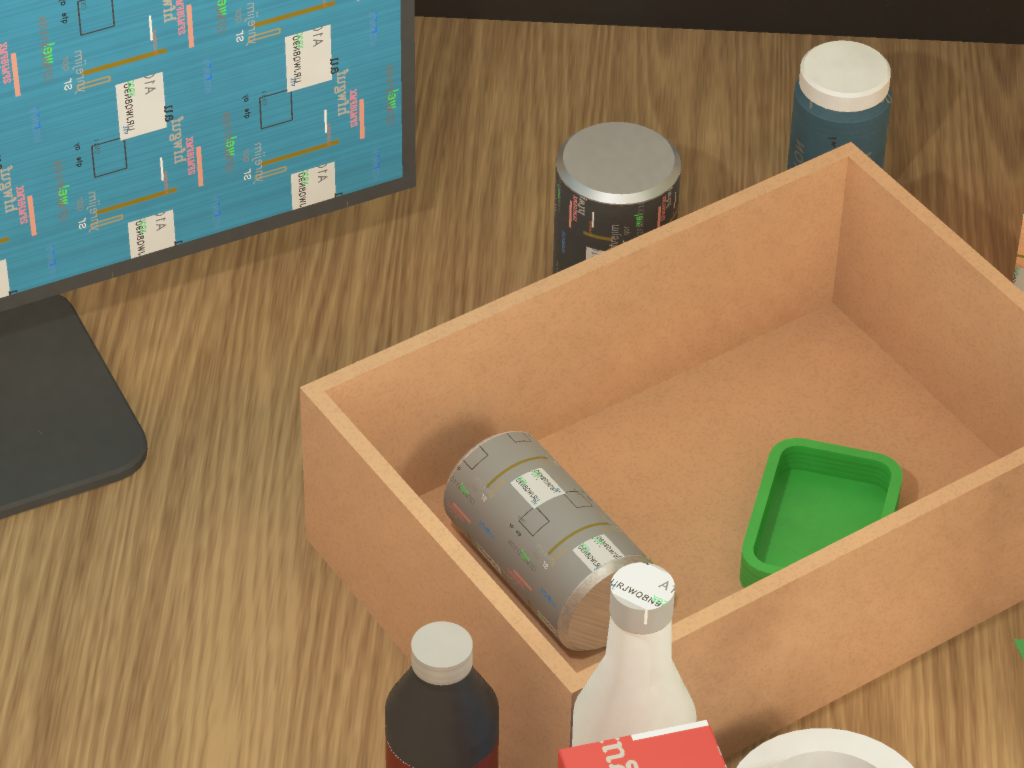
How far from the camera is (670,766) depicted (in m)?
1.485

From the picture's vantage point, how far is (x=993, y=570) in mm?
1818

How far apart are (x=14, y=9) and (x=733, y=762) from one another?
554mm

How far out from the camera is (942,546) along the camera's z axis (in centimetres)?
177.0

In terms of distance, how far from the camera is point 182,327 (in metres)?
2.007

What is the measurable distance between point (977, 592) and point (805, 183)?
27.2 centimetres

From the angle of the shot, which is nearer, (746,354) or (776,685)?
(776,685)

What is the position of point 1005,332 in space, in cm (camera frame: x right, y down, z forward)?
(27.9, -2.9, 187.6)

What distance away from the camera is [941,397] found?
1962 mm

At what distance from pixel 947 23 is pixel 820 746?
664mm

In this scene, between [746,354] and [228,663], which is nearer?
[228,663]

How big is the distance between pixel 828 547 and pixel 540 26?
0.616m

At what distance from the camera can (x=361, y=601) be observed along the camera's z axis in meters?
1.848

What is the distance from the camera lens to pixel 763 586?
170.0cm

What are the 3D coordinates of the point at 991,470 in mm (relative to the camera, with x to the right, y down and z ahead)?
(255, 46, 1762)

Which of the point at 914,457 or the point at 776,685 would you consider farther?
the point at 914,457

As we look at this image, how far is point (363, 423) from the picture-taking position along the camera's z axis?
183.5 cm
